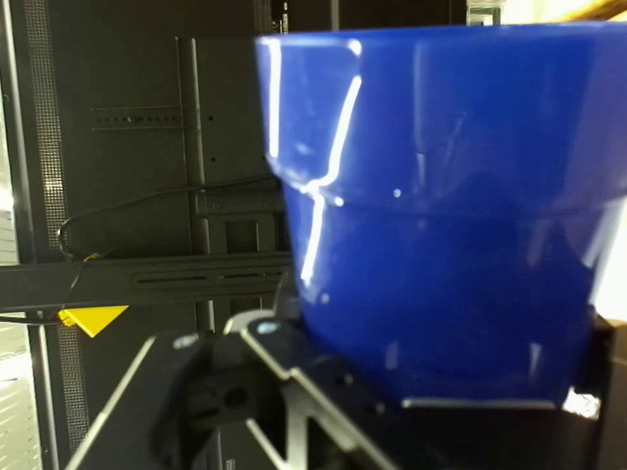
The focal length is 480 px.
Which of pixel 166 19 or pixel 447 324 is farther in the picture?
pixel 166 19

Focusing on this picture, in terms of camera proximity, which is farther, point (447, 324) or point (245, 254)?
point (245, 254)

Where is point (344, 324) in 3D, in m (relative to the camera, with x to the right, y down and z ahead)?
(0.007, 0.021, 0.110)

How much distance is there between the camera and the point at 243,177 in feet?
2.883

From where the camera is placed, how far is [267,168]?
34.73 inches

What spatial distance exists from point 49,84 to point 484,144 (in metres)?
0.959

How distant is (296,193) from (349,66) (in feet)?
0.109

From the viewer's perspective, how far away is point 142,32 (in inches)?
34.06

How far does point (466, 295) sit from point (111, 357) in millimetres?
909

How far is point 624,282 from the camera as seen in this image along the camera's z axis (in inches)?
13.09

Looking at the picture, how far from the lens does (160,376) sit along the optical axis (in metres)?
0.099

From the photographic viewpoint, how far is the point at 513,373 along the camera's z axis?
10.5cm

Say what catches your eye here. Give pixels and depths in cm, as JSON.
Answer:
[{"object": "glossy blue cup", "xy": [454, 150], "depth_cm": 7.9}]

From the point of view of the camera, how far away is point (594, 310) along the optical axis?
4.33 inches

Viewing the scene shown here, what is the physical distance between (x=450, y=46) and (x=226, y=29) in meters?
0.891

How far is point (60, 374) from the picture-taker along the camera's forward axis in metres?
0.883

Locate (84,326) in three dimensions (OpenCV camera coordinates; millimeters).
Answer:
(-392, 157, 839)

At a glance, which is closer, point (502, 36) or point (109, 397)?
point (502, 36)
